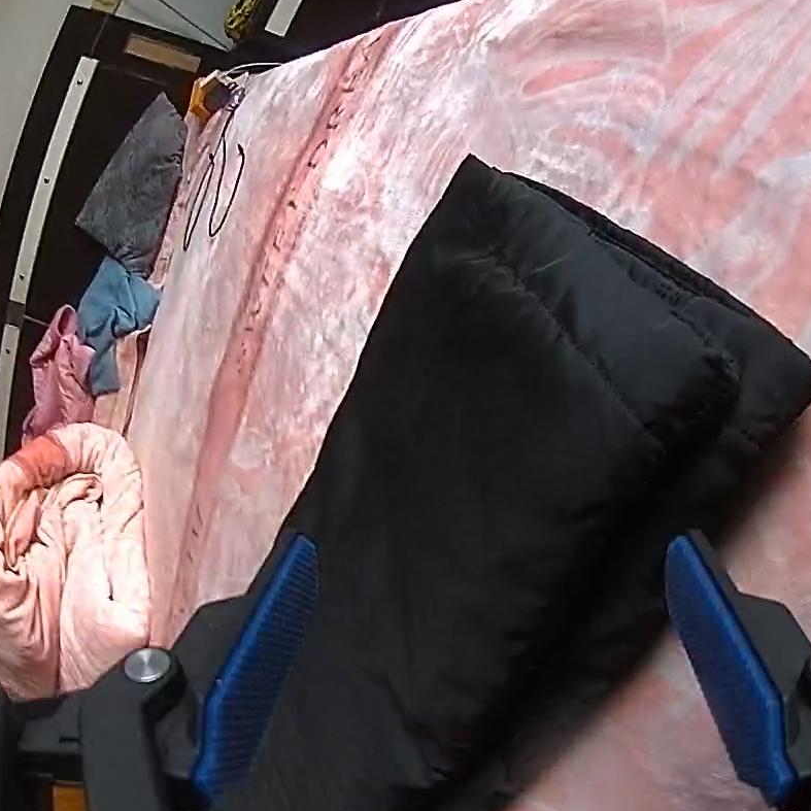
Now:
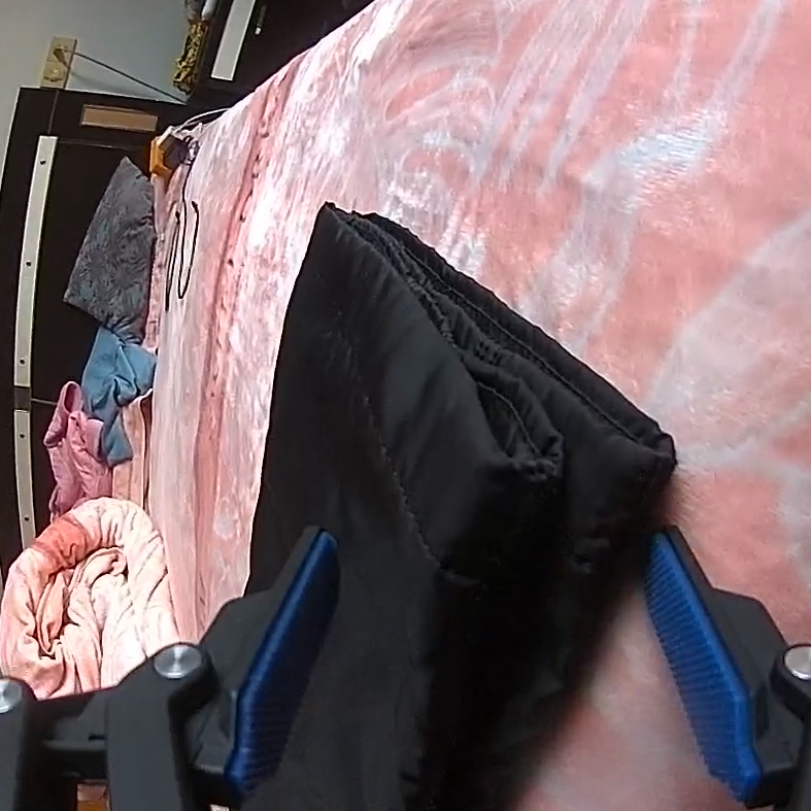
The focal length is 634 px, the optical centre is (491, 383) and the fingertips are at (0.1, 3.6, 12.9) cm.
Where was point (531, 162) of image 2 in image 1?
[705, 153]
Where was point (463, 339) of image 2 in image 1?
[641, 279]
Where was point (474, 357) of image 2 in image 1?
[656, 294]
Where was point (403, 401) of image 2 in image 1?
[600, 313]
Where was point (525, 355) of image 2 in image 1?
[705, 293]
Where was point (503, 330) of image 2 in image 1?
[682, 274]
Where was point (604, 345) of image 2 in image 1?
[767, 296]
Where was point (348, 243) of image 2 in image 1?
[508, 190]
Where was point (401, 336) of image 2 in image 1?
[587, 269]
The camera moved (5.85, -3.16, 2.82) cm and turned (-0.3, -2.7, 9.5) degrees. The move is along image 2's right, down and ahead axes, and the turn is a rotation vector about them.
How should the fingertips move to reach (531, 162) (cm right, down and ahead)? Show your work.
Match in image 1: (705, 153)
Lens distortion: too large to triangulate
Depth ≈ 17.1 cm
Right of the camera ≈ 1.1 cm
Down from the camera ≈ -6.3 cm
From the fingertips = (right, down, depth) - fingertips = (1.1, -6.3, 17.1) - (0.1, 3.6, 12.9) = (1.0, -9.9, 4.2) cm
Between the fingers? no
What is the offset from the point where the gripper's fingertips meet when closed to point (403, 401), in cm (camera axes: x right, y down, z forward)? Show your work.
Match in image 1: (600, 313)
Lens distortion: small
Corrected for the turn = (600, 313) rotated by (0.3, 2.7, -9.5) degrees = (617, 289)
Shift in x = 617 - 403 = 214 px
Pixels from centre = 617 - 491 = 126 px
Depth = (focal length * move right - pixels from centre * move ahead) / shift = (634 * 5.85 - 126 * 2.82) / 214 = (3708.9 - 355.32) / 214 = 3353.58 / 214 = 15.7 cm
Right of the camera = (x - centre x) * depth / focal length = (403 - 491) * 15.7 / 634 = -2.2 cm
Down from the camera = (y - centre y) * depth / focal length = (401 - 383) * 15.7 / 634 = 0.4 cm
From the fingertips = (right, down, depth) - fingertips = (-2.2, 0.4, 15.7) - (0.1, 3.6, 12.9) = (-2.3, -3.2, 2.8) cm
Between the fingers? no
